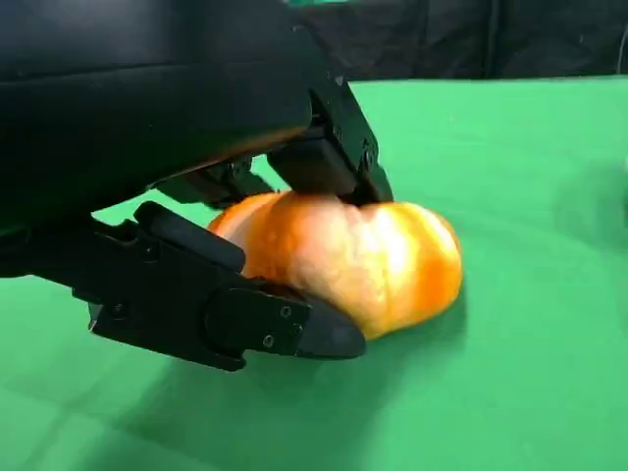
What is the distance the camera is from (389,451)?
4.44 inches

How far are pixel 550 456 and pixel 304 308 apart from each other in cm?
8.0

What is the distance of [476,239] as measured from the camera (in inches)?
7.67

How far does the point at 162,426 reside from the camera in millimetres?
130

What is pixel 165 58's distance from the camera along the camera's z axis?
0.211ft

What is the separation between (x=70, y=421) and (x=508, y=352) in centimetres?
15.8

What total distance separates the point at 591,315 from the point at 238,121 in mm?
147

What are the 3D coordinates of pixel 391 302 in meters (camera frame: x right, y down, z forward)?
(0.024, 0.022, 0.128)

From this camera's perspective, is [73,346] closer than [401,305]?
No

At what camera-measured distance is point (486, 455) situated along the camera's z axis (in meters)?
0.11

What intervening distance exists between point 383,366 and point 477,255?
79 mm

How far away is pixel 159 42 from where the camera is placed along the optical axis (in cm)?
6.4

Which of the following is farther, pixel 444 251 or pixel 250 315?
pixel 444 251

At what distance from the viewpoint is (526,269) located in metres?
0.17

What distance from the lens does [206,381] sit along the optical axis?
14.3cm

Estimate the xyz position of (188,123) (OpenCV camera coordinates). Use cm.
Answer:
(-2.3, -2.0, 6.7)

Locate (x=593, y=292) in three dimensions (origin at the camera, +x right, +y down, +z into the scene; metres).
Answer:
(0.110, 0.023, 0.154)

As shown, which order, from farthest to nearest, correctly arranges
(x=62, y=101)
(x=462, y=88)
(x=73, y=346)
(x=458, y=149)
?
(x=462, y=88)
(x=458, y=149)
(x=73, y=346)
(x=62, y=101)

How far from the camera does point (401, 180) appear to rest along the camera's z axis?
0.26m

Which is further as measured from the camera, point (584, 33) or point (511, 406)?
point (584, 33)

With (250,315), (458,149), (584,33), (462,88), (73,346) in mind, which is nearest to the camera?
(250,315)

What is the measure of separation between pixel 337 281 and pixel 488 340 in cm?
6.5

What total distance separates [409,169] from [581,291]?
0.14m
